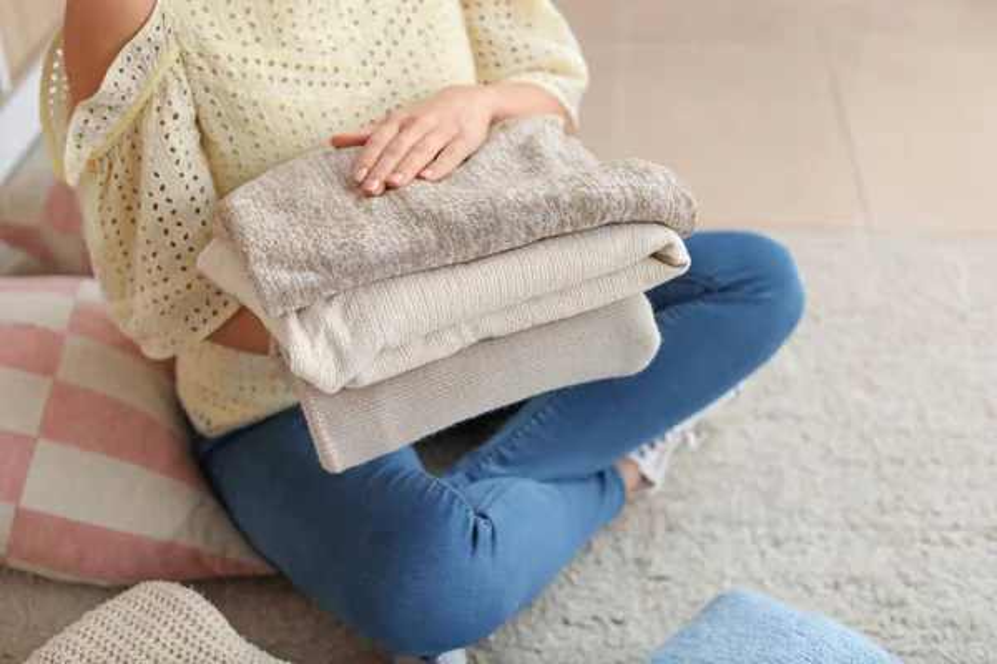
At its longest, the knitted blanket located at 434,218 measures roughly 0.35 m.
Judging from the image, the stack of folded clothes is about 0.34 m long.
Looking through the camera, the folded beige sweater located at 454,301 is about 1.30 m away.
